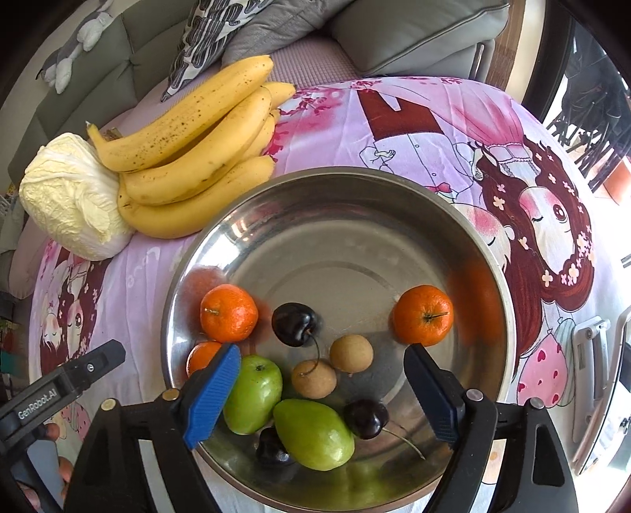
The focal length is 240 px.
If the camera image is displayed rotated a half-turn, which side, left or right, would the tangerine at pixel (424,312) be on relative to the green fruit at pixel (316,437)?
left
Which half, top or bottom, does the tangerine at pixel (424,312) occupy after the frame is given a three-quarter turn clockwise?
top
